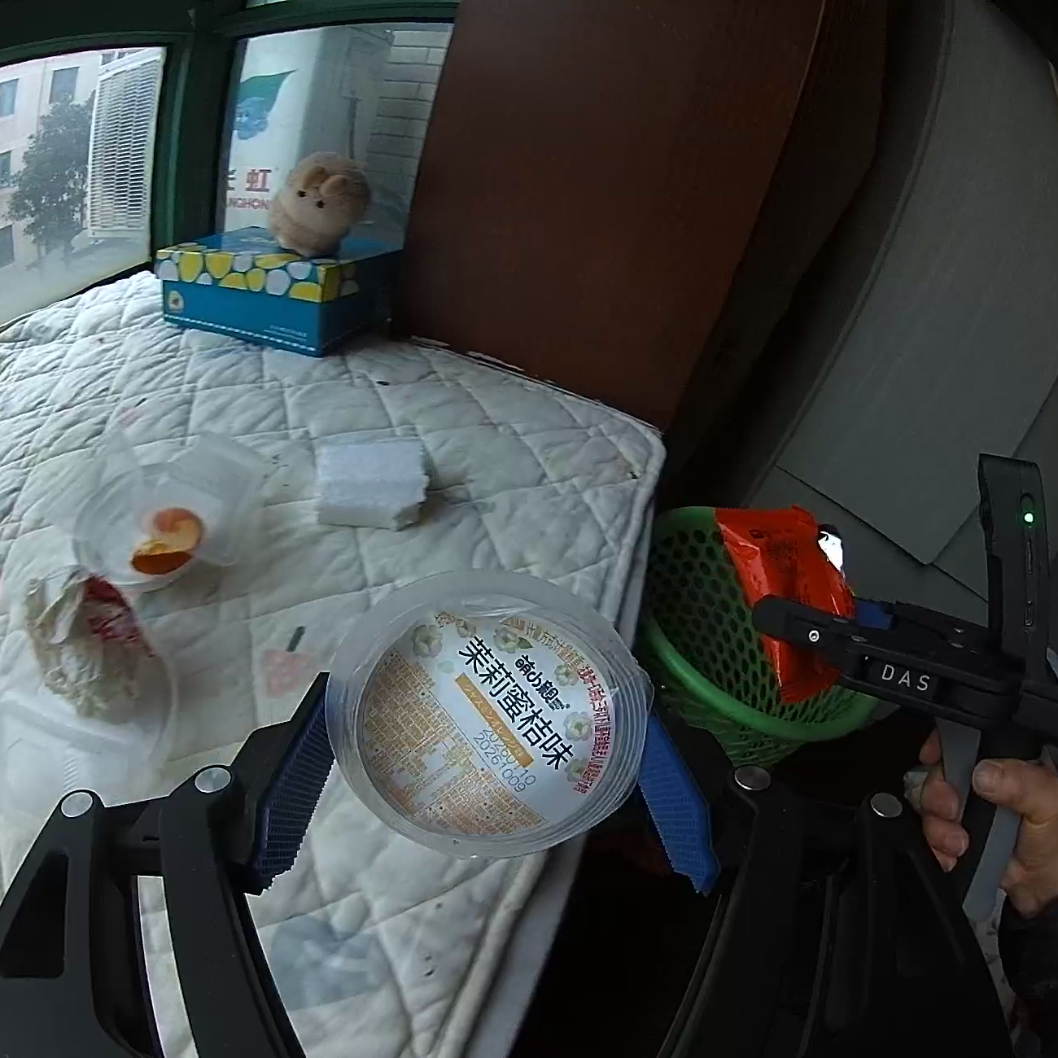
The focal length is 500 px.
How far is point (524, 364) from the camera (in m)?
0.46
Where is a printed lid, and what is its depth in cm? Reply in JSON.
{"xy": [492, 713], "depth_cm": 10.2}
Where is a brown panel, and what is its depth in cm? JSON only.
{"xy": [602, 180], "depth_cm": 32.2}
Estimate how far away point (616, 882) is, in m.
0.40
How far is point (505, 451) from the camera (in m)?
0.36
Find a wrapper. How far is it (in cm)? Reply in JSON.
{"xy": [781, 570], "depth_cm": 22.7}
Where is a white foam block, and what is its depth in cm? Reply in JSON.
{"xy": [370, 485], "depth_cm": 27.4}
